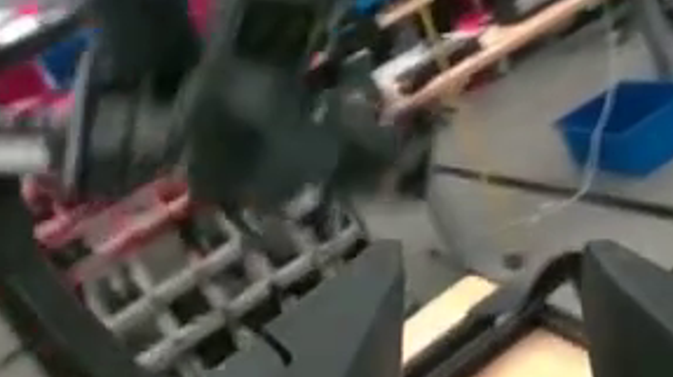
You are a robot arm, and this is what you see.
**Can you measure the spot at pixel (510,350) to the spot at pixel (212,286)? (in cm) A rough figure will do. Say it as you would aloud.**
one hundred fifty-seven centimetres

**Where along the depth axis is the spot at pixel (573,76), counting from the camera? (in cm) A rough figure will do. Say it as you would aloud.**
three hundred ninety-five centimetres

**How far from the camera would you say the spot at pixel (655,214) is? (in cm) A rough figure will do. Say it as you would aloud.**
two hundred forty-five centimetres

**Which one is more in the foreground, the spot at pixel (664,43) or the spot at pixel (212,286)?**
the spot at pixel (212,286)

**How far off is the spot at pixel (563,197) from whoever took this picture? (in cm) A rough figure will do. Say it as you would aloud.**
two hundred eighty-four centimetres

**What is the distance between the spot at pixel (563,197) and the spot at pixel (664,43), measured point to point? (in cm) A rough figure will do. Say it as you would aloud.**
eighty-three centimetres

**which of the spot at pixel (510,350) and the spot at pixel (634,1) does the camera see from farther away**
the spot at pixel (634,1)

**Please determine how far apart the spot at pixel (655,214) and the spot at pixel (634,1) are. (in cm) A rough figure will do. Say it as you would aloud.**
ninety-nine centimetres

